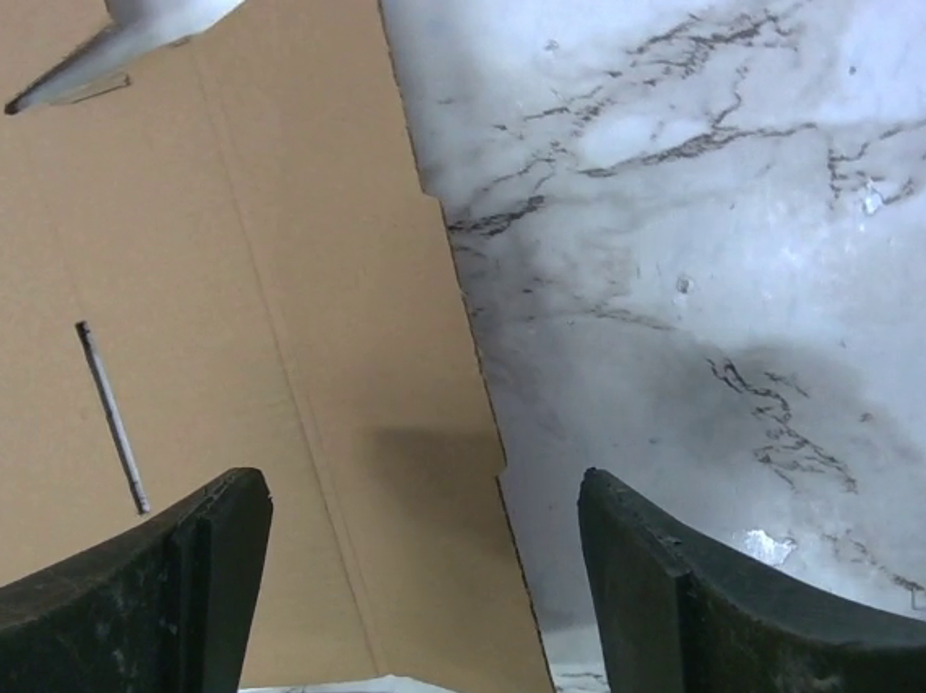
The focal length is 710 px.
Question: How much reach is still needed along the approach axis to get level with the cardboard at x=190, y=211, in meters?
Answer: 0.079 m

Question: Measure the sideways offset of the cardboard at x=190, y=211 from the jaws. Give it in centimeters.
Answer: left 6.4 cm

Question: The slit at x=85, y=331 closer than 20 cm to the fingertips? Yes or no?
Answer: yes

